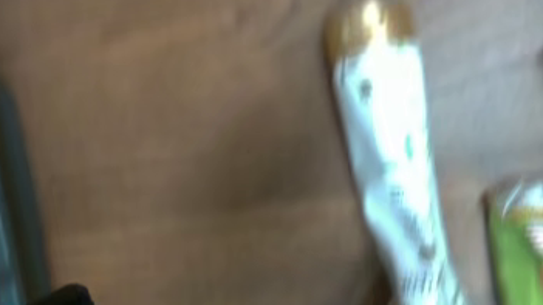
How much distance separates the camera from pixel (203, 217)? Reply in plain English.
The camera is 0.323 metres from pixel (203, 217).

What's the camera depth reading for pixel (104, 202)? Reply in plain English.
I'd say 0.339 metres.

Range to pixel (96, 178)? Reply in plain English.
It's 0.339 metres away.

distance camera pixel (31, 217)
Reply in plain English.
I'd estimate 0.348 metres.

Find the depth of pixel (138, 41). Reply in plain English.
Its depth is about 0.327 metres.

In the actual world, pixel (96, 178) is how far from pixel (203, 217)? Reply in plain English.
They're about 0.074 metres apart.

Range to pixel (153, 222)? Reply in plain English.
It's about 0.332 metres away.

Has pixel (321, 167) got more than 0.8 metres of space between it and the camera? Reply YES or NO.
NO

